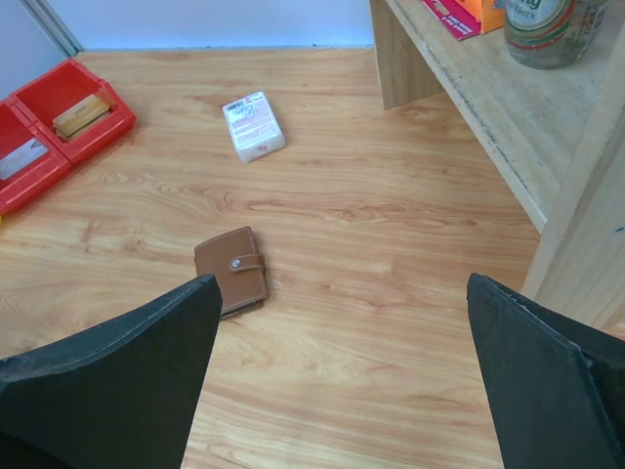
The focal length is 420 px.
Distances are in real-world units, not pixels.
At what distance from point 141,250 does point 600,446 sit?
1.895ft

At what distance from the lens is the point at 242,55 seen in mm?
780

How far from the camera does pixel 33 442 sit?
0.212 feet

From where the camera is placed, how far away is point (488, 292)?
11.8cm

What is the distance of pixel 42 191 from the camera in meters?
0.684

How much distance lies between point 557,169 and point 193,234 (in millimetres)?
449

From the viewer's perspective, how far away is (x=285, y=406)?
41.6cm

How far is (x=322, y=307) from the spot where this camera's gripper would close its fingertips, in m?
0.321

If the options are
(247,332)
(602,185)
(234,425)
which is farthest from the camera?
(247,332)

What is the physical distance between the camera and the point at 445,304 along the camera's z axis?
1.414 ft

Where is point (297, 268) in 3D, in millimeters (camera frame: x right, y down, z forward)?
(-17, 40, 500)

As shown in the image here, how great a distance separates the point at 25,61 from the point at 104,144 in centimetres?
35.9

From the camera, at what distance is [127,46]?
910mm

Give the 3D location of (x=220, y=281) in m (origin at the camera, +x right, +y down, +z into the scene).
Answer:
(-0.106, 0.055, 0.496)

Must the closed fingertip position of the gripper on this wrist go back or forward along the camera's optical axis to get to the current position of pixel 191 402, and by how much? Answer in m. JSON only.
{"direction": "back", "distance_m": 0.028}

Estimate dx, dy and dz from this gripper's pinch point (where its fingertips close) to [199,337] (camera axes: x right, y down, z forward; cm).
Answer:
(-3.9, 1.4, -2.2)

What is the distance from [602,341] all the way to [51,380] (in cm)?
9.8

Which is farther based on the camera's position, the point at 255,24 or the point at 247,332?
the point at 255,24

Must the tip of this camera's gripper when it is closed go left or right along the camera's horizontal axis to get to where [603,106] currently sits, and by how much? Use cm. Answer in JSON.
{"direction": "right", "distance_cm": 10.3}

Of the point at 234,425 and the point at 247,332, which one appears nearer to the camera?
the point at 234,425

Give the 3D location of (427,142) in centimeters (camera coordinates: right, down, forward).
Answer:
(15.6, -12.5, 55.7)

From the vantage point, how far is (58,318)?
546 millimetres

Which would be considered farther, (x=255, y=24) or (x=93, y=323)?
(x=255, y=24)

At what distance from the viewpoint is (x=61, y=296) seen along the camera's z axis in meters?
0.564

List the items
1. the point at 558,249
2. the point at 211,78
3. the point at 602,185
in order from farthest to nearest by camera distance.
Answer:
the point at 211,78 → the point at 558,249 → the point at 602,185

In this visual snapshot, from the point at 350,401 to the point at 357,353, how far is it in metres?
0.047
